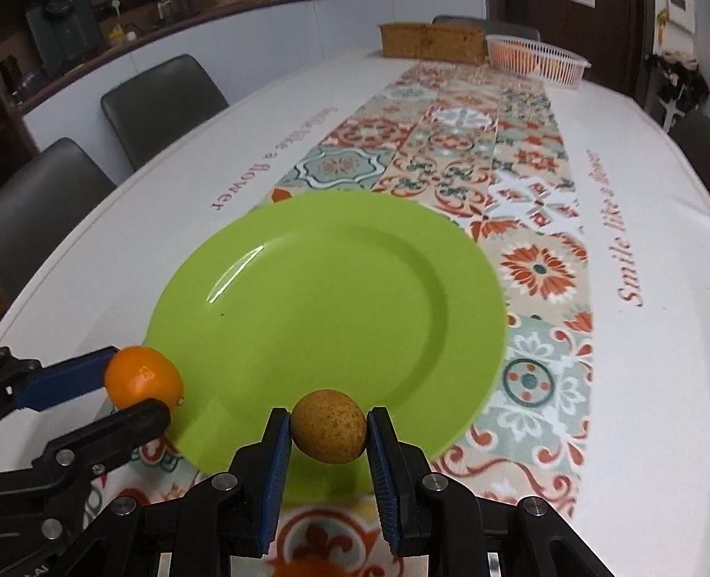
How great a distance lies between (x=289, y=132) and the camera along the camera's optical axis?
42.4 centimetres

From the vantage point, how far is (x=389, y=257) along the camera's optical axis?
0.751 ft

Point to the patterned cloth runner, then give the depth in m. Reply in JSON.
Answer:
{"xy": [535, 254], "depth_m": 0.230}

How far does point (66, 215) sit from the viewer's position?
56.5cm

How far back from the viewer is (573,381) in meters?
0.163

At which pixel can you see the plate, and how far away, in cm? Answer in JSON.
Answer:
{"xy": [352, 287], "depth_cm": 21.7}

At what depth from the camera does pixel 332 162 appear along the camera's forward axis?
0.345 meters

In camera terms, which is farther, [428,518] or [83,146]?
[83,146]

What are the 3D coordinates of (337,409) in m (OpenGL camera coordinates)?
(-0.006, -0.040, -0.107)

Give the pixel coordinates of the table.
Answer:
[684,365]

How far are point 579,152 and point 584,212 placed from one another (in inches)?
5.97

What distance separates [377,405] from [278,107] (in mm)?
530

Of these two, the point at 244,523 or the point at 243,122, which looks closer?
the point at 244,523

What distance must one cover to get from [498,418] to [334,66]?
0.845m

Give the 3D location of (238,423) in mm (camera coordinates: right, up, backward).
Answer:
(-59, -68, -156)

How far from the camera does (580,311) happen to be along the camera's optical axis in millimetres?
193

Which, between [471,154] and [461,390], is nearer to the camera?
[461,390]

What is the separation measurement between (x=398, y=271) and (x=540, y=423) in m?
0.127

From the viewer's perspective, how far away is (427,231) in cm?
22.7

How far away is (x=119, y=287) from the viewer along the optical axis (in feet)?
0.847
